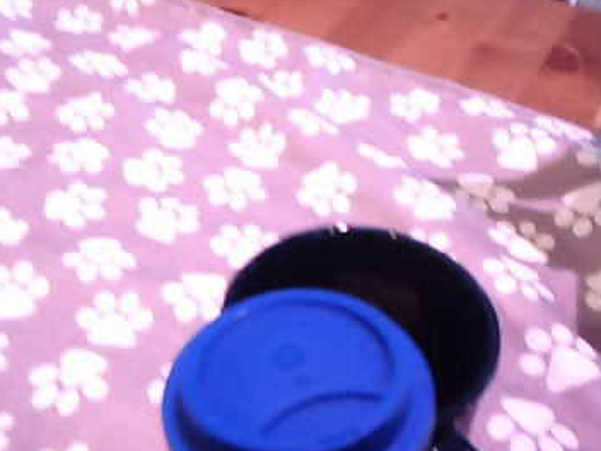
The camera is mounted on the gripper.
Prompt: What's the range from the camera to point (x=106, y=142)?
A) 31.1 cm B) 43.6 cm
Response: B

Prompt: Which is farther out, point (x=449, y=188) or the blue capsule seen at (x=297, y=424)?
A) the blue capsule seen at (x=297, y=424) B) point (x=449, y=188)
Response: B

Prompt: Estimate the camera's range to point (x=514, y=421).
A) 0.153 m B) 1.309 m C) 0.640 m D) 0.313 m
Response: D

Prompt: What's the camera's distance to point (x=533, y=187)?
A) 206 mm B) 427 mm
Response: B

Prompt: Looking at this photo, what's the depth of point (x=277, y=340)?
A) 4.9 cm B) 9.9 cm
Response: B

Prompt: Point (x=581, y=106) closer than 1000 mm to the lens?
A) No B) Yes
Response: B

